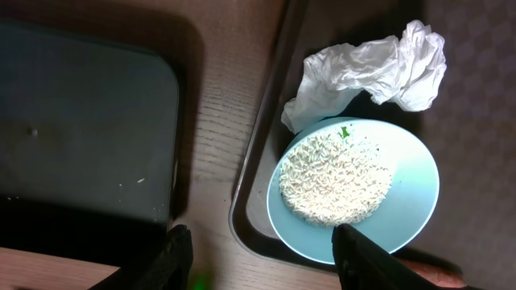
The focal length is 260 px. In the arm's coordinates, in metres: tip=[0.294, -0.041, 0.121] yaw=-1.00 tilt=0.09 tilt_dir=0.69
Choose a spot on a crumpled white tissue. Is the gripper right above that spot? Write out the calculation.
Crumpled white tissue: pixel (379, 69)
Where the gripper would land: (260, 131)
Error right in the picture ≈ 0.073 m
Error up in the picture ≈ 0.053 m
Picture right, in the arm's axes = (cos(yaw), sin(yaw)) = (cos(-1.00), sin(-1.00)) = (0.540, -0.841)
Picture up, in the arm's axes = (-sin(yaw), cos(yaw)) = (0.841, 0.540)
Move = error right * picture right + error up * picture up = 0.073 * (0.540, -0.841) + 0.053 * (0.841, 0.540) = (0.084, -0.033) m
Goal = tip + move = (0.294, -0.041) + (0.084, -0.033) = (0.378, -0.074) m
Length of the move = sqrt(0.084^2 + (-0.033)^2) = 0.090 m
Lined up (within 0.02 m)? 0.090 >= 0.02, so no
